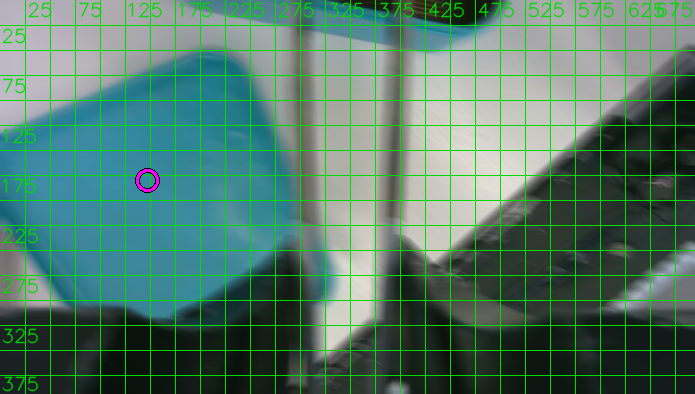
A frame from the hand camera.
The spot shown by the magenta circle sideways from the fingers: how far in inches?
From here, 5.3 inches left.
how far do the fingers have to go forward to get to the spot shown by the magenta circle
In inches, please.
About 3.1 inches along the axis.
